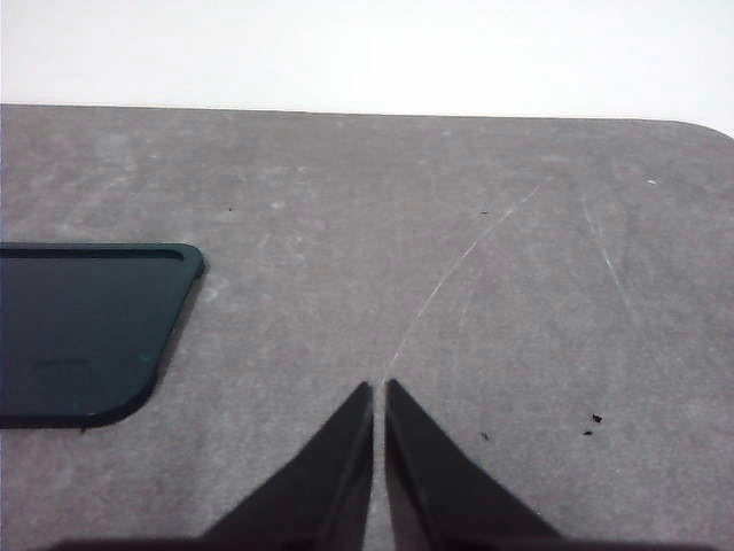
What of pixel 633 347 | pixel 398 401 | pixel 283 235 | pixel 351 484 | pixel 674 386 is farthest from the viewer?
pixel 283 235

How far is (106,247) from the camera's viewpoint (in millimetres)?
375

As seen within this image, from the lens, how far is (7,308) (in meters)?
0.319

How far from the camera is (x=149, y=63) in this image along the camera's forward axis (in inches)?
25.54

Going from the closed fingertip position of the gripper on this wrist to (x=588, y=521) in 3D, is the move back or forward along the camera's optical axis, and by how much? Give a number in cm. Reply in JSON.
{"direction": "forward", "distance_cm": 9.9}

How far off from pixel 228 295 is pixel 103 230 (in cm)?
14.0

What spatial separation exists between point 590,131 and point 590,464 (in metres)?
0.539

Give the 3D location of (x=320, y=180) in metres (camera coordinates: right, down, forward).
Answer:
(-0.055, -0.092, 0.508)

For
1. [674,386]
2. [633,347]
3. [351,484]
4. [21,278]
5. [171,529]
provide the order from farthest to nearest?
[21,278], [633,347], [674,386], [171,529], [351,484]

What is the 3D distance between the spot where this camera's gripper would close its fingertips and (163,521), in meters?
0.147

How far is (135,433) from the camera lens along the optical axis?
0.251 meters

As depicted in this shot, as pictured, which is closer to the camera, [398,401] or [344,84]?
[398,401]

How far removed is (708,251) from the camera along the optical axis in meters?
0.423

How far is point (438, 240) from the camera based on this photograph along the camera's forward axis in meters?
0.421

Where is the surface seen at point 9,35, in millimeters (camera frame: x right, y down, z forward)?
(-444, -290, 622)

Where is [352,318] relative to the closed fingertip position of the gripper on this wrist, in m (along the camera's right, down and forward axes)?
(-0.016, -0.001, 0.208)

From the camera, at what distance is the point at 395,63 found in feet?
2.174

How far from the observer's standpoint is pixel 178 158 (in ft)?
1.757

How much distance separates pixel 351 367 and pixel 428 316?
0.069 metres

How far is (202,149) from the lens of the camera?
561 mm

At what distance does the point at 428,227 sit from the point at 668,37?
0.472 m

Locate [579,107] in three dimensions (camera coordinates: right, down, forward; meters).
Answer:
(0.274, -0.225, 0.701)

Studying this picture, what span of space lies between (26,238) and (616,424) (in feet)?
1.382

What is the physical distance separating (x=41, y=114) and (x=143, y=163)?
22.7 cm

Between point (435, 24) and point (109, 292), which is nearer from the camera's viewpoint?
point (109, 292)

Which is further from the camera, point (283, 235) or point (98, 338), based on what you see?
point (283, 235)

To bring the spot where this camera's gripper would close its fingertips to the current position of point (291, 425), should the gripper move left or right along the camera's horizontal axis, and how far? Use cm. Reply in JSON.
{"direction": "left", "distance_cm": 4.3}
